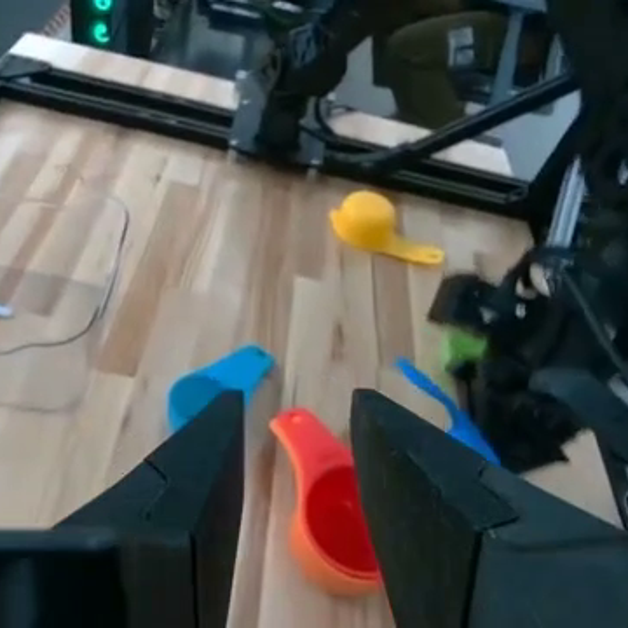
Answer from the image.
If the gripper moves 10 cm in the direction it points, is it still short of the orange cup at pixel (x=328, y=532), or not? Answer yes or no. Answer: yes
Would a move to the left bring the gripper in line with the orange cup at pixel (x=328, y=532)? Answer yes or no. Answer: no
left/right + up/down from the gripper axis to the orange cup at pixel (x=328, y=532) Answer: 4.4 cm to the right and 23.2 cm down
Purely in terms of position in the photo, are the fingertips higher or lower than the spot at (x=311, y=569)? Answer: higher
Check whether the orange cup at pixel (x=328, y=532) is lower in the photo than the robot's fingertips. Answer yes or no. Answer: yes
